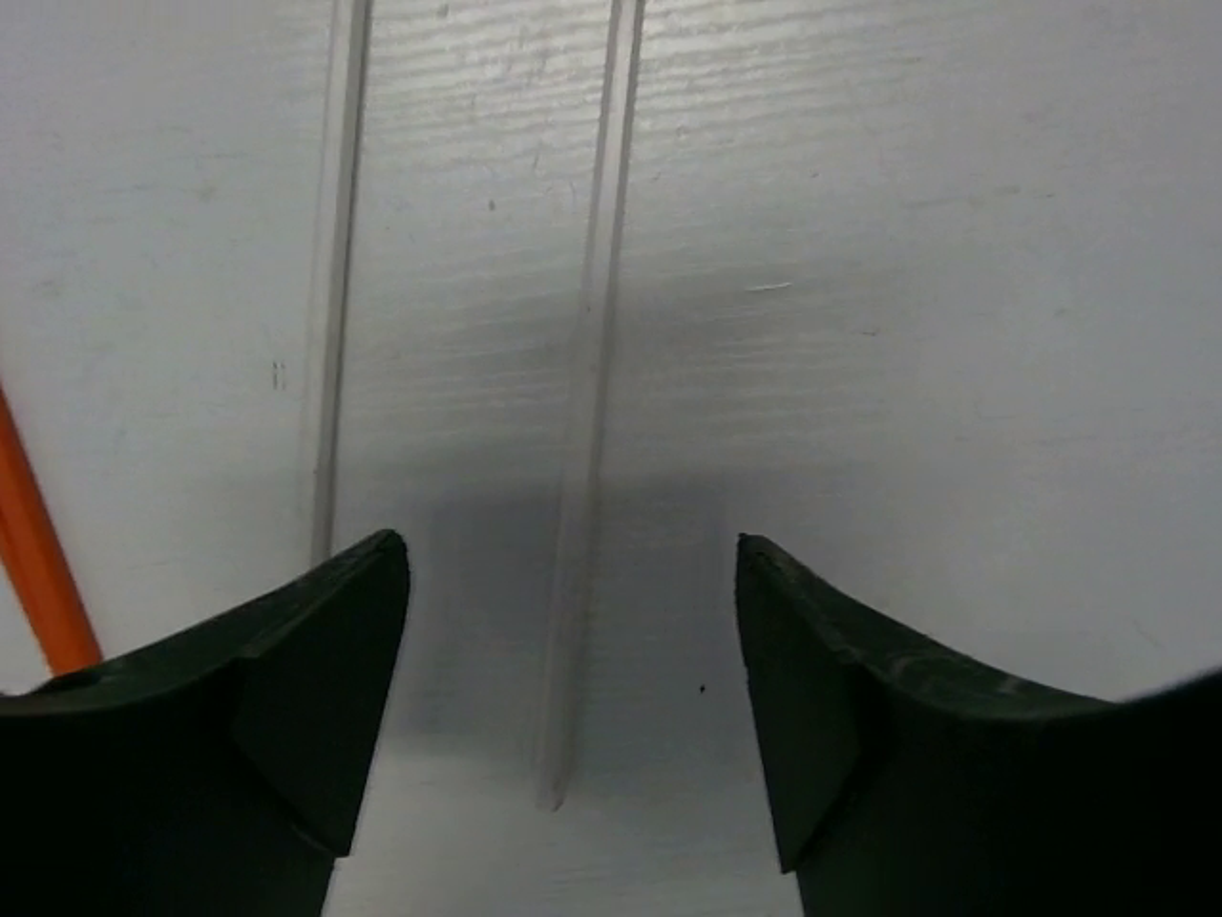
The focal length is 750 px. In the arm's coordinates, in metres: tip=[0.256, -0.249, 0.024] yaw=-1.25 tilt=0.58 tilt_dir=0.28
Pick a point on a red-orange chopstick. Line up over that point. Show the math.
Red-orange chopstick: at (31, 553)
Going straight down, the gripper lands at: (571, 515)
Gap right in the image ≈ -0.124 m
Gap up in the image ≈ -0.007 m
Image right, in the arm's axes = (cos(yaw), sin(yaw)) = (cos(-1.25), sin(-1.25)) = (0.315, -0.949)
Image up, in the arm's axes = (-sin(yaw), cos(yaw)) = (0.949, 0.315)
Move = gap right × image right + gap up × image up = -0.124 × (0.315, -0.949) + (-0.007) × (0.949, 0.315) = (-0.046, 0.115) m
New position = tip + move = (0.256, -0.249) + (-0.046, 0.115) = (0.210, -0.134) m
Distance to move = √((-0.046)² + 0.115²) = 0.124 m
Lined up already (within 0.02 m)? 0.124 ≥ 0.02, so no
